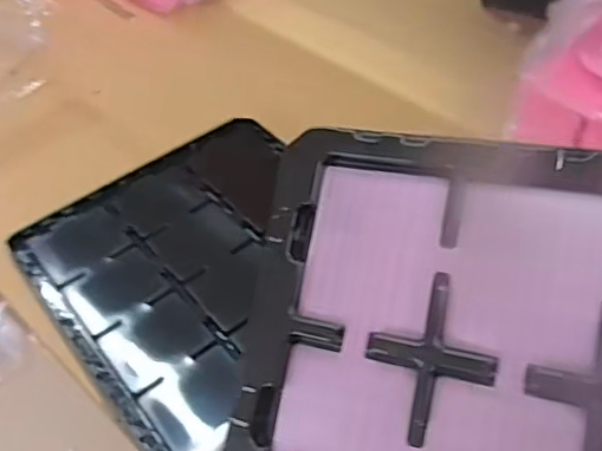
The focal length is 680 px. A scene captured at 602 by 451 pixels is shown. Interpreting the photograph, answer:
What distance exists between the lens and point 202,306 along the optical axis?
0.698 m

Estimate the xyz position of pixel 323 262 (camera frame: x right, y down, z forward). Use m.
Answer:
(0.012, 0.021, 0.391)

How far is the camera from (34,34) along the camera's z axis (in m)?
1.047

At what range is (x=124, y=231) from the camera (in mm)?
774

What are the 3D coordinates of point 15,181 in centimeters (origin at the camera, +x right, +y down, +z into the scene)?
(-37.9, -5.9, 88.3)

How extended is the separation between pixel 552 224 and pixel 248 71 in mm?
687

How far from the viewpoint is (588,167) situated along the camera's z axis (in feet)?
1.142

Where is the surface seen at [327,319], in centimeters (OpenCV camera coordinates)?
(1.4, 5.3, 38.3)

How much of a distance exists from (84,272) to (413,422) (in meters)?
0.482

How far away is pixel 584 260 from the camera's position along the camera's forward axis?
343mm

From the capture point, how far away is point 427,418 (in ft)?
1.168

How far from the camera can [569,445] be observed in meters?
0.330

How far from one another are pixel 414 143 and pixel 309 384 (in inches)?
5.81

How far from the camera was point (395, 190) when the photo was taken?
386 mm

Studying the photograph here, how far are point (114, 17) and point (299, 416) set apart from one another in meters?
0.891

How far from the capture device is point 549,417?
33.6cm
